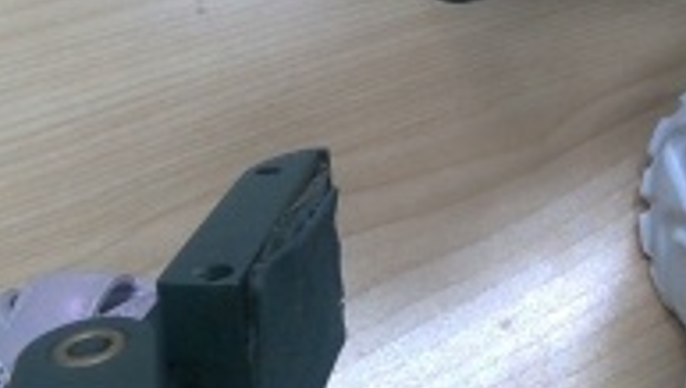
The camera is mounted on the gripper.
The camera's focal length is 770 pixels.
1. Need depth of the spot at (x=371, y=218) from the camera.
8.6in.
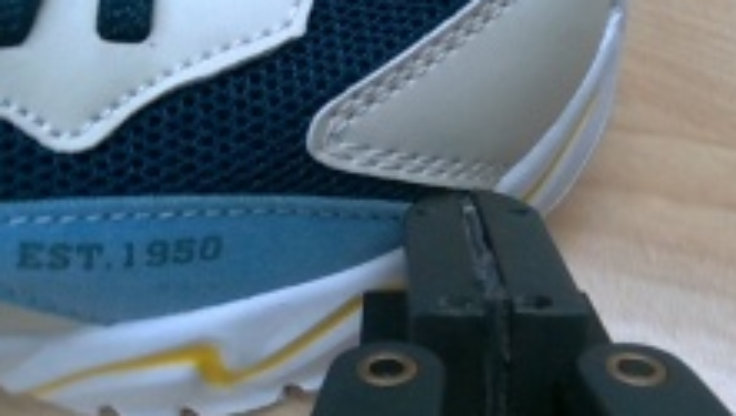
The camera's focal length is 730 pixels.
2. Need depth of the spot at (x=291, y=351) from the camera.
4.4in.
